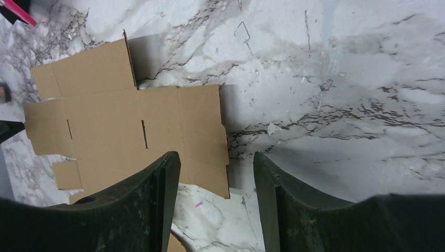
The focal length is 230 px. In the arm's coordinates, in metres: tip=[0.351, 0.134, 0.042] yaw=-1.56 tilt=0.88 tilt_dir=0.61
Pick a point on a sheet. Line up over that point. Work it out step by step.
Sheet: pixel (131, 126)
Going straight down, the gripper lands at: (239, 146)
Offset right in the image ≈ -0.125 m
Offset up in the image ≈ 0.005 m
Image right, in the arm's axes = (cos(yaw), sin(yaw)) = (cos(-1.56), sin(-1.56)) = (0.011, -1.000)
Image up, in the arm's axes = (-sin(yaw), cos(yaw)) = (1.000, 0.011)
Move = offset right × image right + offset up × image up = -0.125 × (0.011, -1.000) + 0.005 × (1.000, 0.011) = (0.004, 0.125) m
New position = tip + move = (0.351, 0.134) + (0.004, 0.125) = (0.355, 0.259) m
Distance to move = √(0.004² + 0.125²) = 0.125 m
Lined up already (within 0.02 m)? 0.125 ≥ 0.02, so no
